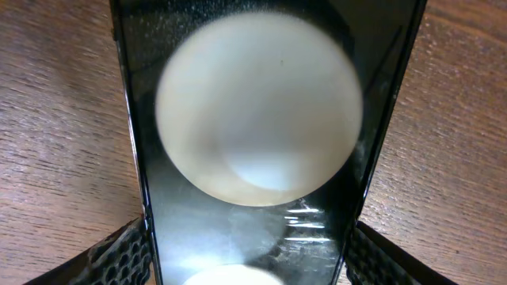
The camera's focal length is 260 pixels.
how far sideways is the phone from the tool tip
(in mm)
14 mm to the left
